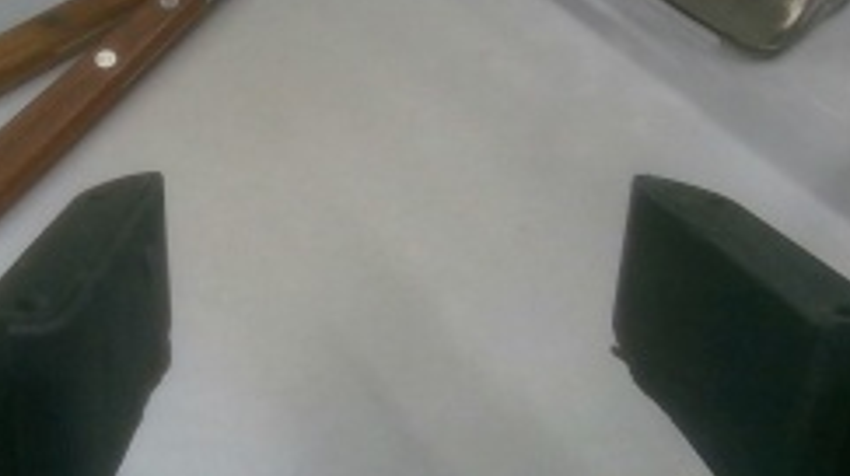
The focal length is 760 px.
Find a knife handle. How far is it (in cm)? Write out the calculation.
Position in the image: (8, 162)
Edge pixels: (50, 87), (89, 126)
Size in the image = √((89 - 50)² + (126 - 87)²) = 55 px
Physical size ≈ 1.5 cm
Depth = focal length × physical size / size in the image = 760 × 1.5 / 55 = 20.7 cm
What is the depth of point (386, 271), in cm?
18.6
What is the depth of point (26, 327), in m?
0.065
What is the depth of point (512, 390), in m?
0.167
